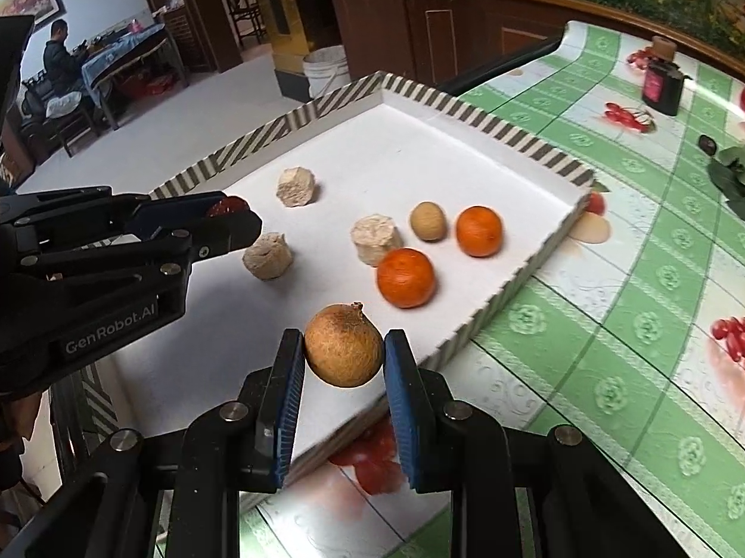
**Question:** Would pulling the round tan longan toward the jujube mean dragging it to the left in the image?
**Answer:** Yes

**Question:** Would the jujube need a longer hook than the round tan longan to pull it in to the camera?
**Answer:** Yes

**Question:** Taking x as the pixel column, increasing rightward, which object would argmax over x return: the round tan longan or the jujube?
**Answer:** The round tan longan

